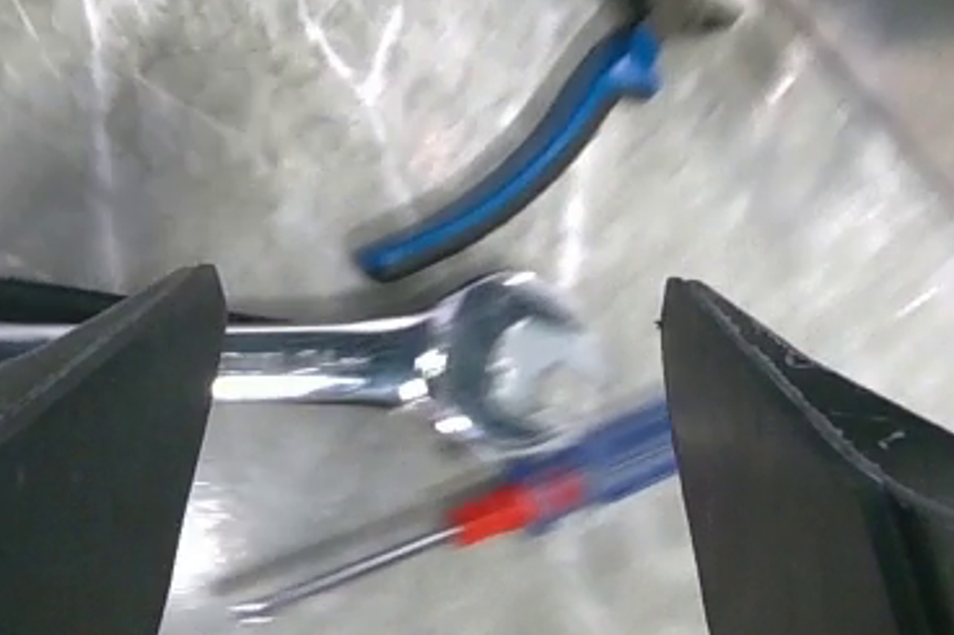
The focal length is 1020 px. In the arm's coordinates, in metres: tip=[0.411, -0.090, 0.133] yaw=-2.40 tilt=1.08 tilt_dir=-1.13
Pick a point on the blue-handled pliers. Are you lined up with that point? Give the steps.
Blue-handled pliers: at (659, 9)
Going straight down, the gripper lands at: (232, 296)
Error right in the image ≈ 0.123 m
Error up in the image ≈ 0.088 m
Image right, in the arm's axes = (cos(yaw), sin(yaw)) = (cos(-2.40), sin(-2.40)) = (-0.737, -0.675)
Image up, in the arm's axes = (-sin(yaw), cos(yaw)) = (0.675, -0.737)
Move = error right × image right + error up × image up = 0.123 × (-0.737, -0.675) + 0.088 × (0.675, -0.737) = (-0.031, -0.148) m
Target = tip + move = (0.411, -0.090) + (-0.031, -0.148) = (0.380, -0.238) m
Length of the move = √((-0.031)² + (-0.148)²) = 0.151 m
Lined up (within 0.02 m)? 0.151 ≥ 0.02, so no
